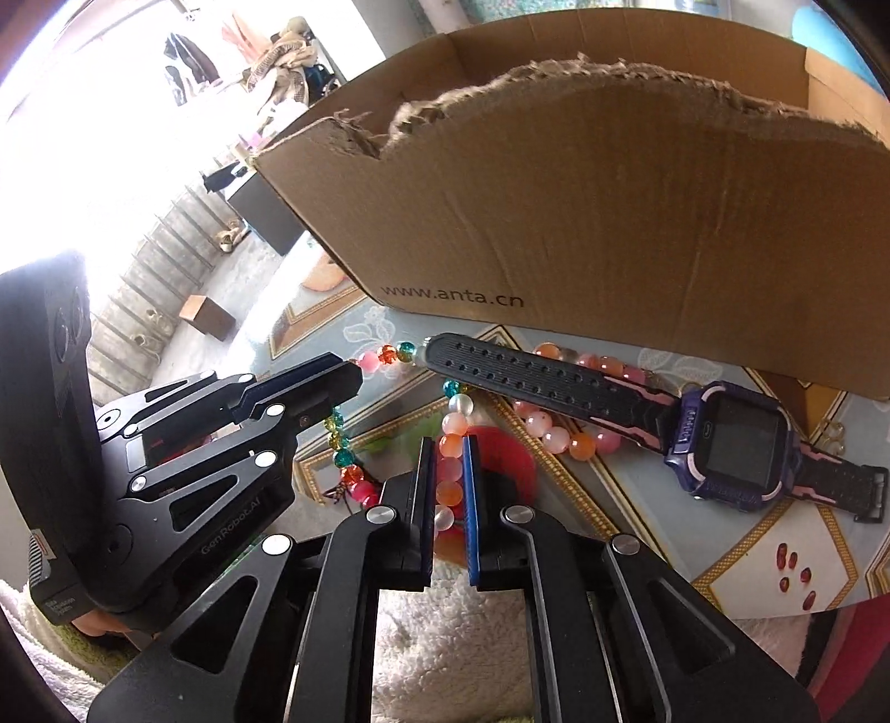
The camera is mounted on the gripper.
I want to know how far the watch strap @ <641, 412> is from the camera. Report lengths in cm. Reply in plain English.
The watch strap @ <641, 412> lies at roughly 11.3 cm from the camera.
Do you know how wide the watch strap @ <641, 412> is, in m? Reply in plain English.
From the image, the width of the watch strap @ <641, 412> is estimated at 0.020 m.
